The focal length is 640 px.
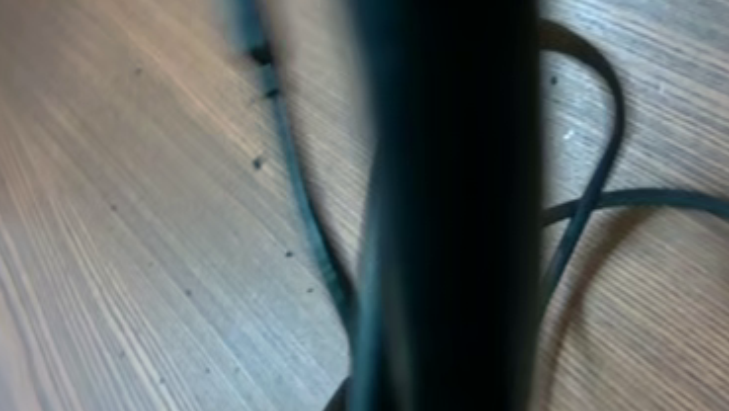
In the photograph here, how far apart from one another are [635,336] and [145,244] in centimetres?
29.9

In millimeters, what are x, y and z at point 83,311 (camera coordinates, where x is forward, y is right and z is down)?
(445, -187, 70)

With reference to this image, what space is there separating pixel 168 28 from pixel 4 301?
10.49 inches

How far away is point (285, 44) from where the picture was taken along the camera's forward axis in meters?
0.344

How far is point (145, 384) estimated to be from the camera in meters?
0.390

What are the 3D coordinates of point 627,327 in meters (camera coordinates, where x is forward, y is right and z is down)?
(0.215, 0.090, 0.041)

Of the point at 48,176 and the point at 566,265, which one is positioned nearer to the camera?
the point at 566,265

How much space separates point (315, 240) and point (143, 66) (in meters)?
0.205

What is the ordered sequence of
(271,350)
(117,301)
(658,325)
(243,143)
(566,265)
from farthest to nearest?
(117,301) → (243,143) → (271,350) → (566,265) → (658,325)

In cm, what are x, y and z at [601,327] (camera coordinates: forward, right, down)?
(22.1, 8.3, 4.2)

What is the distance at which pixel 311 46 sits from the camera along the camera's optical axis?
0.331 metres

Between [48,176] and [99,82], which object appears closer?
[99,82]

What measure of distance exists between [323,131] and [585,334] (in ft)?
0.524

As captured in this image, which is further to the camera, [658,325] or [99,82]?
[99,82]

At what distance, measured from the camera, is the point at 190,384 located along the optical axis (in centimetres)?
36.3

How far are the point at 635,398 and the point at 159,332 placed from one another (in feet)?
0.899

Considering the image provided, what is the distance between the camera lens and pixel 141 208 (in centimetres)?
41.4

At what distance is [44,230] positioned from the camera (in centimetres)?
49.4

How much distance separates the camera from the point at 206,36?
0.392 metres

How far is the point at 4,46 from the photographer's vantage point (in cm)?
58.9

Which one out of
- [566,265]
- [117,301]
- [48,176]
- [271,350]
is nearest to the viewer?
[566,265]

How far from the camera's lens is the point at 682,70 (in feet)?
0.693

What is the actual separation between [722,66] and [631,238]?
65 mm
